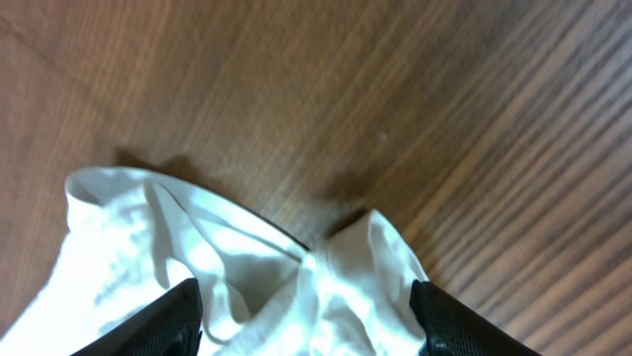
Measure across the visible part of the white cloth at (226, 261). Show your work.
Actual size: about 14.7 cm
Endpoints: (57, 261), (417, 261)
Size in the image = 417 - 57 = 360 px
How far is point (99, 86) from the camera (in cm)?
13.9
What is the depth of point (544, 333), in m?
0.115
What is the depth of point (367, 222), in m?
0.113
